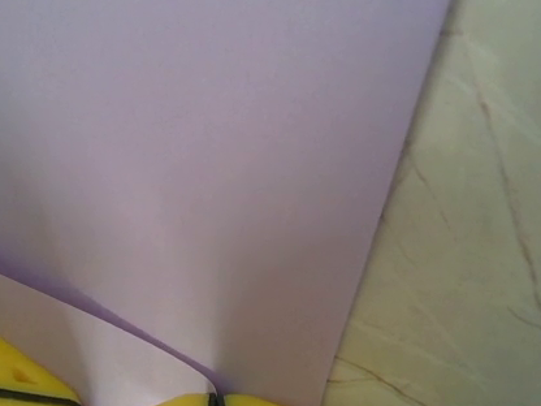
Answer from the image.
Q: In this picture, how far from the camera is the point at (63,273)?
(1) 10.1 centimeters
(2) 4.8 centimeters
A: (1) 10.1 centimeters
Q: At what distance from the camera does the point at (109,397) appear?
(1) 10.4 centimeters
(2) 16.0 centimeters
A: (1) 10.4 centimeters
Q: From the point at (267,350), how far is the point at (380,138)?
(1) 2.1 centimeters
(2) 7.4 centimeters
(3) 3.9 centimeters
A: (3) 3.9 centimeters
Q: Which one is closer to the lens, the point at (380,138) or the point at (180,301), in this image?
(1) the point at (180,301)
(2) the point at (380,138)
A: (2) the point at (380,138)
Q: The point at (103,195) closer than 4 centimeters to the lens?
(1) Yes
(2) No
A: (2) No
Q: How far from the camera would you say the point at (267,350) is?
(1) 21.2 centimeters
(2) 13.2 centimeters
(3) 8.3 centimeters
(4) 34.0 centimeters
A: (3) 8.3 centimeters
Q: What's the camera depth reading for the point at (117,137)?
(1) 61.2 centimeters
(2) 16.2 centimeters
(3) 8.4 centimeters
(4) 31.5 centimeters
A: (3) 8.4 centimeters
